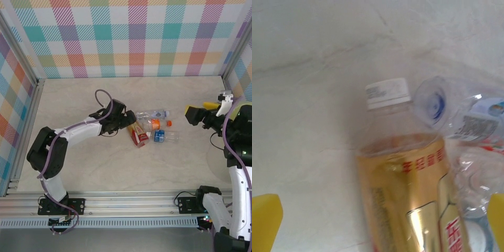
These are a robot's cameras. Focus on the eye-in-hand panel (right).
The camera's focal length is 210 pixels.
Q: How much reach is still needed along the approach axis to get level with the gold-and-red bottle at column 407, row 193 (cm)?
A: about 2.3 cm
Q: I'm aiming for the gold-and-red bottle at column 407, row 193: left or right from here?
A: right
